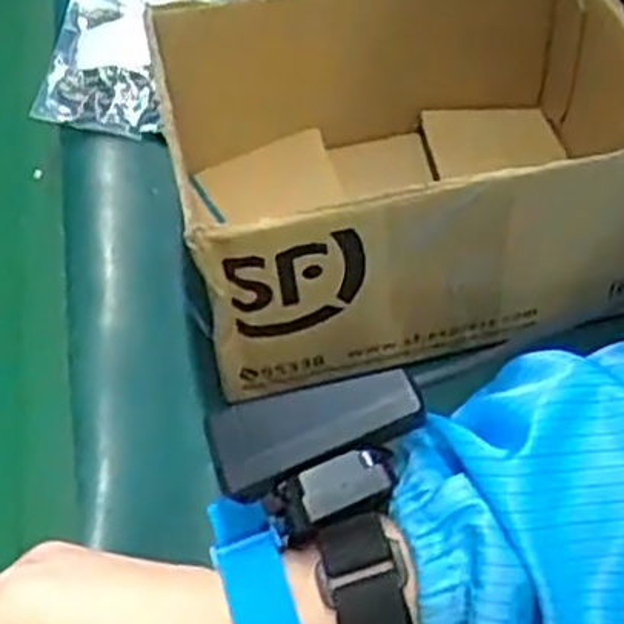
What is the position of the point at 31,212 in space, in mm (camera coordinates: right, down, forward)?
(-142, -50, 507)

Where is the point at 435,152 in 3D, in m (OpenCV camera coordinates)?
(0.065, -0.084, 0.513)

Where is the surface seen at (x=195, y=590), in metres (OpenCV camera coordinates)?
(-0.037, 0.088, 0.317)

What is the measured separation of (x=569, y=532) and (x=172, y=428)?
0.178 m

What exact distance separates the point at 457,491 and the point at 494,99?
26.3cm

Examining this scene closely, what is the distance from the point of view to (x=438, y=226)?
360mm

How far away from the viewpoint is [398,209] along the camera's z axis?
13.71 inches

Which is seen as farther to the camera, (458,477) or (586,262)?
(586,262)

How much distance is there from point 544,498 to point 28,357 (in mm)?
253

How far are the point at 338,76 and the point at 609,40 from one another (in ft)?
0.433

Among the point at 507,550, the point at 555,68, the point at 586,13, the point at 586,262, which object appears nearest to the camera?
the point at 507,550

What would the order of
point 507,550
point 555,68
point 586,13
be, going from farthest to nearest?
point 555,68, point 586,13, point 507,550

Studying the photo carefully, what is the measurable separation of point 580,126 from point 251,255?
7.59 inches

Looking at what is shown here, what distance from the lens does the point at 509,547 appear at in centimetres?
29.8

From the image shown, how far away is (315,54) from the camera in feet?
1.544

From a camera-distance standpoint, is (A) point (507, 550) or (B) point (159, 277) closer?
(A) point (507, 550)

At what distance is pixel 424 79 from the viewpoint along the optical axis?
491mm

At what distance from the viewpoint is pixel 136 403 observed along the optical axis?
41.9cm

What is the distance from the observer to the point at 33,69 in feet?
1.925

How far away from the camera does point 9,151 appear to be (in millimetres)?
538

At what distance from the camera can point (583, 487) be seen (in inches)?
12.10

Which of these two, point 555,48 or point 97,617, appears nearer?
point 97,617

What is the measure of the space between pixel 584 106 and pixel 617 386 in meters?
0.180
